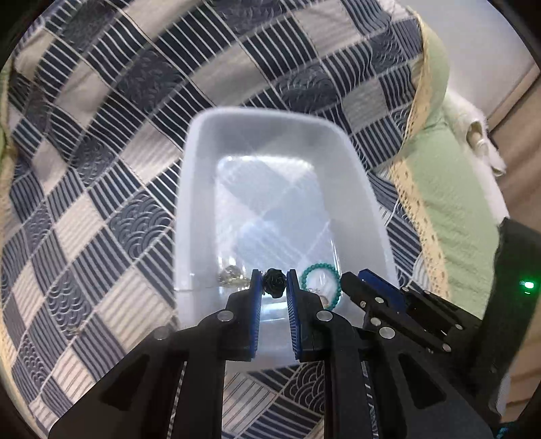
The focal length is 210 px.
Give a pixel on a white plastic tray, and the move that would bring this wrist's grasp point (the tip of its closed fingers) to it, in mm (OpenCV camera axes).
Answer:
(203, 189), offset (-71, -72, 83)

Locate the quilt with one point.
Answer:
(73, 329)

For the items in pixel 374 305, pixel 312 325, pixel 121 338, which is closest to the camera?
pixel 312 325

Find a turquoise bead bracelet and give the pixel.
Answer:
(320, 270)

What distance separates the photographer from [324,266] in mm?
247

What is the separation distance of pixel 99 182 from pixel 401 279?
447 mm

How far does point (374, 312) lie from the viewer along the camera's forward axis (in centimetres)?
11.3

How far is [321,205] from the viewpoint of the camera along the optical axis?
0.936 feet

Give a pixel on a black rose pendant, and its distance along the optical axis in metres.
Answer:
(275, 286), 0.120 metres

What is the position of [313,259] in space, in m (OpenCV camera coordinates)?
(0.054, 0.043, 0.249)

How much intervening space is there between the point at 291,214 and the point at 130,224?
0.676 feet

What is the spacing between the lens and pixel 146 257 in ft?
0.664

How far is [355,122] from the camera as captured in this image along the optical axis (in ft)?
0.927

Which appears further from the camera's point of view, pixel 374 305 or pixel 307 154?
pixel 307 154

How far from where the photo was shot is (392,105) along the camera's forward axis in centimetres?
25.7

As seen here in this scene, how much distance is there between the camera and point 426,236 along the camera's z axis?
258 mm

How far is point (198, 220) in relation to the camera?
0.186m

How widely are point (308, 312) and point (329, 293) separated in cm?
16.8

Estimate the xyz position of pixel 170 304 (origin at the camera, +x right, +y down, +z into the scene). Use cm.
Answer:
(-10.4, 8.3, 18.8)

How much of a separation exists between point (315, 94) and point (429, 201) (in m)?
0.253

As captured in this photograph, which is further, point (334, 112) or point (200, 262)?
point (334, 112)
